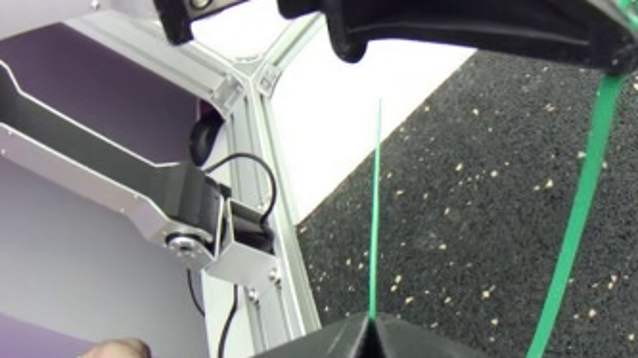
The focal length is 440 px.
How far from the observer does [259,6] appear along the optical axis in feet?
2.342

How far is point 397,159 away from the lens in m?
0.411

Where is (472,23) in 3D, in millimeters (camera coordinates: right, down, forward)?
(37, -40, 100)

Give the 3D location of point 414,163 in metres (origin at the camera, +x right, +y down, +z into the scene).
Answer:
(0.087, -0.014, 0.392)

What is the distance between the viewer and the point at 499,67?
0.357 meters

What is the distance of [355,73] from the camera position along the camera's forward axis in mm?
554

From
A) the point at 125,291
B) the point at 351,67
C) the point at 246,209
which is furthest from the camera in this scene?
the point at 125,291

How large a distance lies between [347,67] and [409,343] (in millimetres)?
536

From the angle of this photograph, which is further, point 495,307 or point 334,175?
point 334,175

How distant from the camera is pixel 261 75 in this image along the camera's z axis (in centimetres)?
73.1

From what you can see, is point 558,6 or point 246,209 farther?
point 246,209

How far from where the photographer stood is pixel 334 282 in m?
0.411

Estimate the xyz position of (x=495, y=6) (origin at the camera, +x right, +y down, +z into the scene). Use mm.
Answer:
(41, -42, 92)

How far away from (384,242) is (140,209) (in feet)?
0.813

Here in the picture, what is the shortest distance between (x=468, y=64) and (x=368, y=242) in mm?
194

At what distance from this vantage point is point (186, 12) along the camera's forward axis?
0.373ft

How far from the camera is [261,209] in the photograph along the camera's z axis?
1.672 feet

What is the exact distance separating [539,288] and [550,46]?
22.0 centimetres

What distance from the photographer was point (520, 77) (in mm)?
335

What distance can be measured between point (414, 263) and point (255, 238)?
0.188 meters

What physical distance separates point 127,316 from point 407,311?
53.32 inches

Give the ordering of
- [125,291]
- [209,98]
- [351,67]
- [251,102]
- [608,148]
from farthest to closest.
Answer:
[125,291]
[209,98]
[251,102]
[351,67]
[608,148]

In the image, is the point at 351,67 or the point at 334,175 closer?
the point at 334,175
